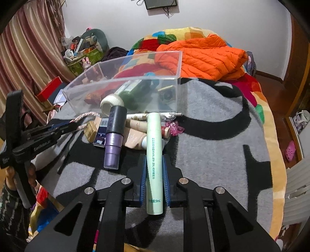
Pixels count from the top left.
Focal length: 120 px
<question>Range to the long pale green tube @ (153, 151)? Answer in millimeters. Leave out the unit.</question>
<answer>113</answer>
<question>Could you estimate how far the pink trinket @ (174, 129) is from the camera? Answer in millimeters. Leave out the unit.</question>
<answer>173</answer>
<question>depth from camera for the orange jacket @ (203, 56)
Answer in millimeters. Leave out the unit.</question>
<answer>405</answer>
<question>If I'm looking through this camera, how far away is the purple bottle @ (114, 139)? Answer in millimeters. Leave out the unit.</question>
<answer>147</answer>
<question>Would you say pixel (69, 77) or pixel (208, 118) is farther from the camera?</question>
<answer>pixel (69, 77)</answer>
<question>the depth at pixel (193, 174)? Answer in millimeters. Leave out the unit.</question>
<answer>130</answer>
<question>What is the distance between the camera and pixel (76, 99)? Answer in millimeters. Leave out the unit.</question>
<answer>228</answer>
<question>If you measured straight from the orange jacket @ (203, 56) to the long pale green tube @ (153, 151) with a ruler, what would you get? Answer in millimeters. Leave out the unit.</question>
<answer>488</answer>
